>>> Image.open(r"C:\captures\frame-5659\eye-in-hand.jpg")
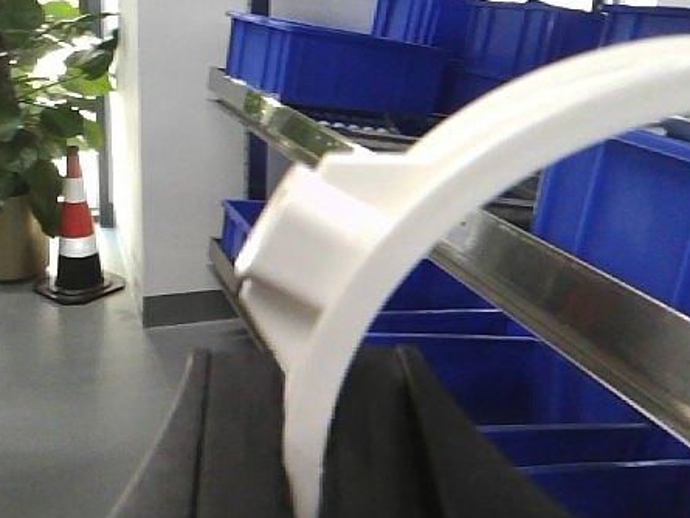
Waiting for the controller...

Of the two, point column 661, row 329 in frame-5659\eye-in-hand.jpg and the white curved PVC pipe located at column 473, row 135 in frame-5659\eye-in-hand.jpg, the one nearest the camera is the white curved PVC pipe located at column 473, row 135 in frame-5659\eye-in-hand.jpg.
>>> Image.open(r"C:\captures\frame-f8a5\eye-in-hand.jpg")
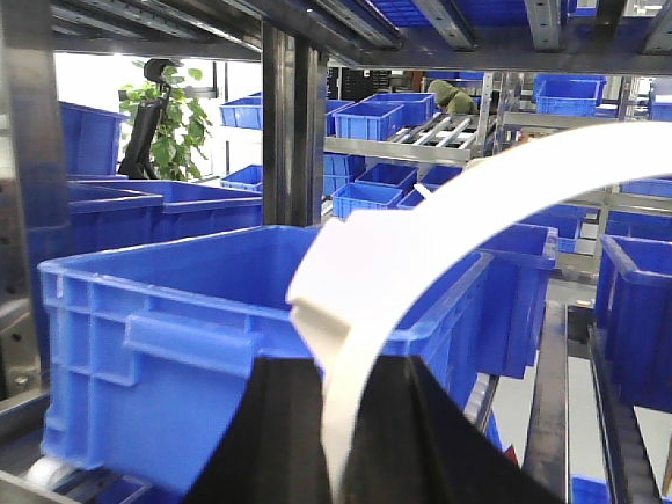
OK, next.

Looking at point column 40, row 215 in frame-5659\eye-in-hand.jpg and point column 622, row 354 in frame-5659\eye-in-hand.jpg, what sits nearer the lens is point column 622, row 354 in frame-5659\eye-in-hand.jpg.
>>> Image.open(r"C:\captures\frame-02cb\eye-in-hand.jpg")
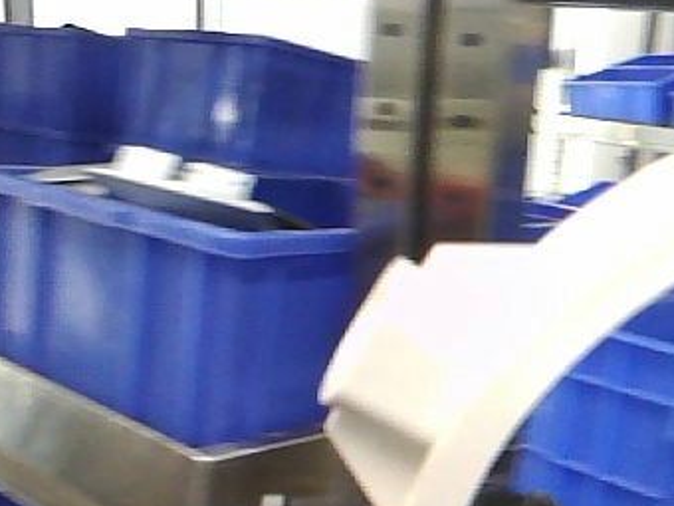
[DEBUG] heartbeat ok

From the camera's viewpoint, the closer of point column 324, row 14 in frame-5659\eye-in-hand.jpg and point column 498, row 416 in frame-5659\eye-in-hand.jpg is point column 498, row 416 in frame-5659\eye-in-hand.jpg.
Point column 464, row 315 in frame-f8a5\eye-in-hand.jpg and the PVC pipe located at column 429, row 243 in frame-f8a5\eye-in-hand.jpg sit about 0.49 meters from each other.
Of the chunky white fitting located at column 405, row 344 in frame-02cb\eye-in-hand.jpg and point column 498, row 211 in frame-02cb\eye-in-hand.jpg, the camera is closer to the chunky white fitting located at column 405, row 344 in frame-02cb\eye-in-hand.jpg.
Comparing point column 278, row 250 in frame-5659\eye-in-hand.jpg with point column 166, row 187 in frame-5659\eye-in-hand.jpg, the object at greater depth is point column 166, row 187 in frame-5659\eye-in-hand.jpg.
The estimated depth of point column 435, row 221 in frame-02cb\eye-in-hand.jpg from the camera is 0.67 meters.
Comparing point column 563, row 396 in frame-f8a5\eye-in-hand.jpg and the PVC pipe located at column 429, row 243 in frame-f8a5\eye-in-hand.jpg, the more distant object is point column 563, row 396 in frame-f8a5\eye-in-hand.jpg.
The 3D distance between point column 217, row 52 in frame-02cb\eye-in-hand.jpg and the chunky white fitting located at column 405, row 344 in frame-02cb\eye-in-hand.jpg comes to 0.95 meters.
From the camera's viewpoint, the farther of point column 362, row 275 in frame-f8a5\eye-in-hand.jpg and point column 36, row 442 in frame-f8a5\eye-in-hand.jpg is point column 36, row 442 in frame-f8a5\eye-in-hand.jpg.
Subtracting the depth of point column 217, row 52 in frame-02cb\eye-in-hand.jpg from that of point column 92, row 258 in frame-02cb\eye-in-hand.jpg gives -0.28 meters.
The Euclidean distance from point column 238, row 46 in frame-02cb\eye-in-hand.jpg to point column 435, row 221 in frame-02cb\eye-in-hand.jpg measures 0.41 meters.
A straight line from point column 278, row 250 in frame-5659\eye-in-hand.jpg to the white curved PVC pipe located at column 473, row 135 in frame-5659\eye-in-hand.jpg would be 0.03 meters long.
